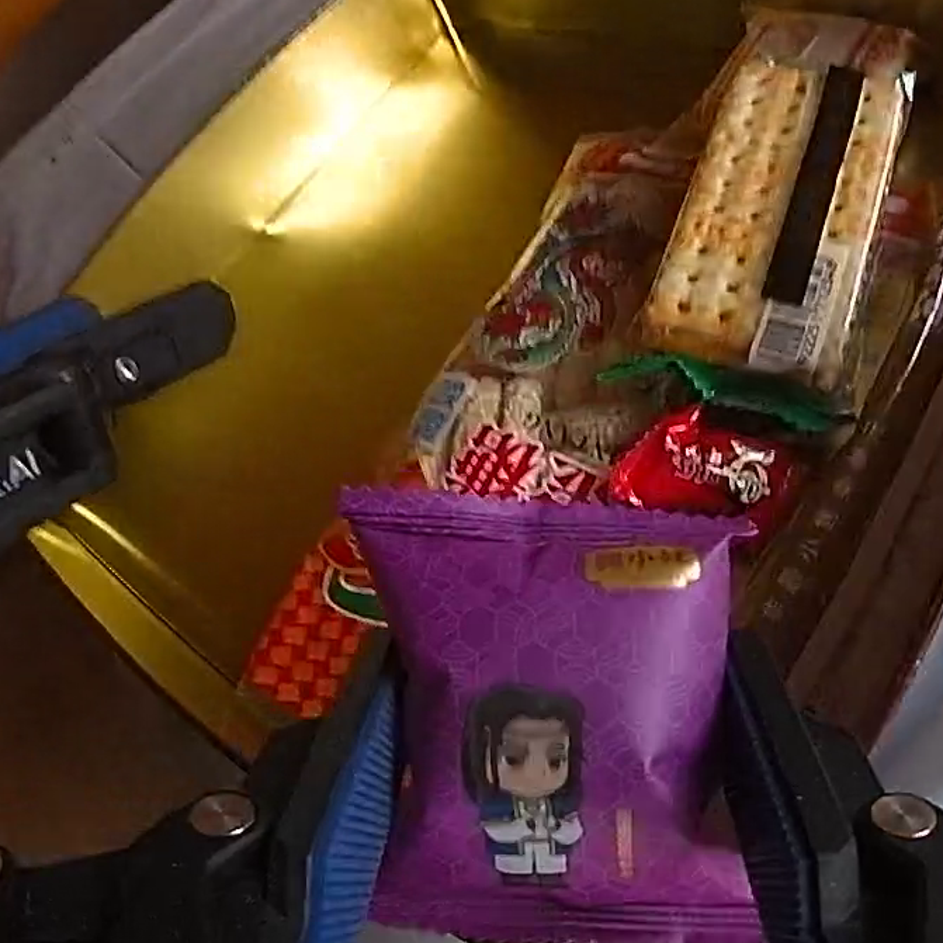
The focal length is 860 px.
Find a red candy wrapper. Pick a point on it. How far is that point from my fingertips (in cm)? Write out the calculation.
Where the fingertips would meet: at (566, 656), depth ≈ 12.9 cm
Red candy wrapper: at (692, 468), depth ≈ 18.3 cm
Forward = object depth - fingertip depth = 18.3 - 12.9 = 5.4 cm
Right of the fingertips ≈ 2.7 cm
Down from the fingertips ≈ -2.6 cm
Straight-line distance = √(forward² + right² + down²) = √(5.4² + 2.7² + (-2.6)²) = 6.6 cm
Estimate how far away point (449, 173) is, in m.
0.309
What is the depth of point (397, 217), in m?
0.305
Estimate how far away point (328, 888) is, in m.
0.072
